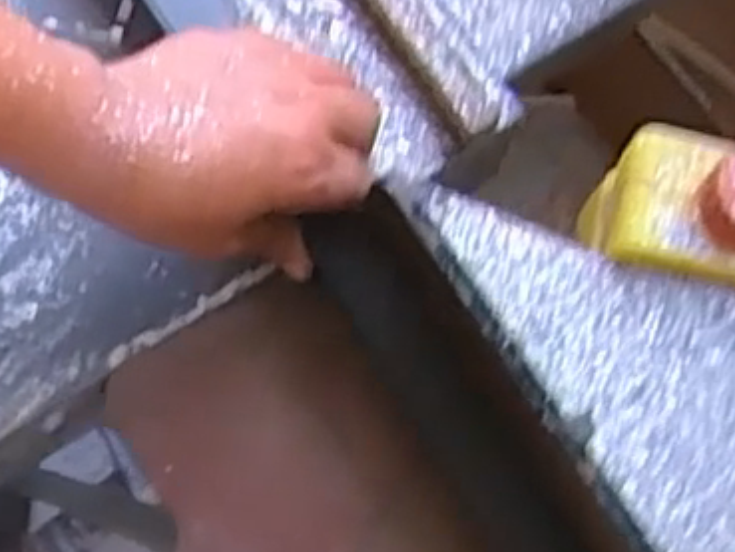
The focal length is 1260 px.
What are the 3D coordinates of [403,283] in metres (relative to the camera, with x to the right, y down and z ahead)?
(0.014, 0.004, 0.516)

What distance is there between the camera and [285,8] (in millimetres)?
589

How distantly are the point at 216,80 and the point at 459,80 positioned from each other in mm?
138

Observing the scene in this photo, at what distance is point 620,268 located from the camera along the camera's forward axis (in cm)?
55.6

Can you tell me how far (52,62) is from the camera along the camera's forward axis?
42.5 cm

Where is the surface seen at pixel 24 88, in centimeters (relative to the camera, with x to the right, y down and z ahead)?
(-10.9, -5.9, 40.5)

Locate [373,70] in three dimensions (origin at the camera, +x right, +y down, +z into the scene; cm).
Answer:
(0.2, -9.1, 57.8)

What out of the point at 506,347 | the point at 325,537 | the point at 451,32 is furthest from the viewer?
the point at 451,32

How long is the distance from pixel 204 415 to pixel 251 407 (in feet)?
0.068

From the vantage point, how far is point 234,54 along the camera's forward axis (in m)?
0.477

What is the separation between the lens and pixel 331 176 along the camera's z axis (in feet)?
1.586

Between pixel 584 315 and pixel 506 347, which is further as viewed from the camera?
pixel 584 315

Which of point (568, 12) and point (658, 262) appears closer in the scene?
point (658, 262)

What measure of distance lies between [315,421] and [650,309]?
15.3cm

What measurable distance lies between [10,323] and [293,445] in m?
0.133

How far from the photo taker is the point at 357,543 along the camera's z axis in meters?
0.516

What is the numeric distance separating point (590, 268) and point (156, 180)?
0.204 metres

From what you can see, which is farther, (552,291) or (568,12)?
(568,12)

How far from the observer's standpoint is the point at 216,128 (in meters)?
0.462

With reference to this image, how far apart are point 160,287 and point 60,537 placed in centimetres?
60.2

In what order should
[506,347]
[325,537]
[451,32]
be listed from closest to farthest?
[506,347]
[325,537]
[451,32]

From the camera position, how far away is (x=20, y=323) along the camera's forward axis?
1.760 feet

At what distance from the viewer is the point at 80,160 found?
0.435 metres
